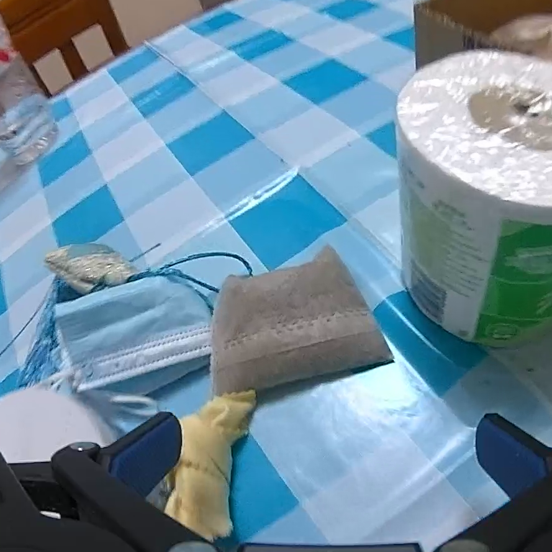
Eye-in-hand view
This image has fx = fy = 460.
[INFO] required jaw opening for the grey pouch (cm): 5
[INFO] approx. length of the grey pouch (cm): 8
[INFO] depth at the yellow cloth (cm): 18
